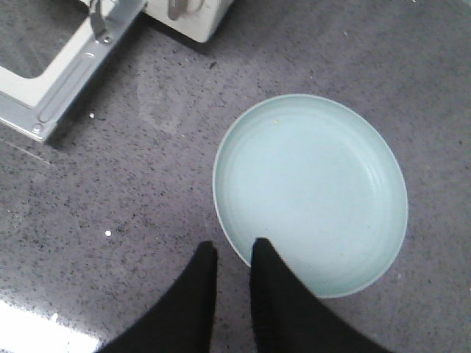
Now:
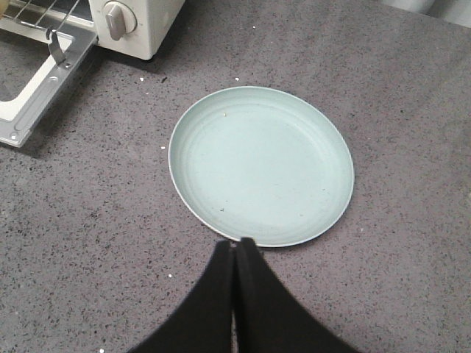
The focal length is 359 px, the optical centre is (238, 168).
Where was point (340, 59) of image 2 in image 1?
[408, 66]
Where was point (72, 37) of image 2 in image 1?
[116, 0]
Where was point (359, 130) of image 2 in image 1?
[414, 160]
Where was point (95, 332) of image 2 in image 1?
out of view
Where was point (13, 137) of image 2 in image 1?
[36, 130]
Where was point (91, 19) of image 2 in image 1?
out of view
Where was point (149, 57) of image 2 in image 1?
[204, 40]
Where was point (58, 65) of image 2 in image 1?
[96, 38]
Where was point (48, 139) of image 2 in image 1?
[73, 126]
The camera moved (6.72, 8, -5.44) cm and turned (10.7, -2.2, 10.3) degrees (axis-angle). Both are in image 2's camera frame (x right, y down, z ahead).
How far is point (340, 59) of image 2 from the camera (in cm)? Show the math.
Match in image 1: (408, 66)
Lens distortion: small
Without the rotation = (408, 66) rotated by (-10.7, 2.2, -10.3) degrees = (403, 105)
Shift in x = 403 − 340 = 63 px
Pixels from centre = 403 − 238 = 165 px
Depth = (focal length × move right − pixels from centre × move ahead) ÷ shift = (359 × 6.72 − 165 × (-5.44)) ÷ 63 = (2412.48 − (-897.6)) ÷ 63 = 3310.08 ÷ 63 = 52.5 cm
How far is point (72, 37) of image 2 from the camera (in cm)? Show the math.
Match in image 1: (116, 0)
Lens distortion: small
Without the rotation = (116, 0) rotated by (-10.7, 2.2, -10.3) degrees = (118, 98)
Shift in y = 98 − 37 = 61 px
Pixels from centre = 98 − 168 = -70 px
Depth = (focal length × move down − pixels from centre × move ahead) ÷ shift = (359 × 8 − (-70) × (-5.44)) ÷ 61 = (2872 − 380.8) ÷ 61 = 2491.2 ÷ 61 = 40.8 cm
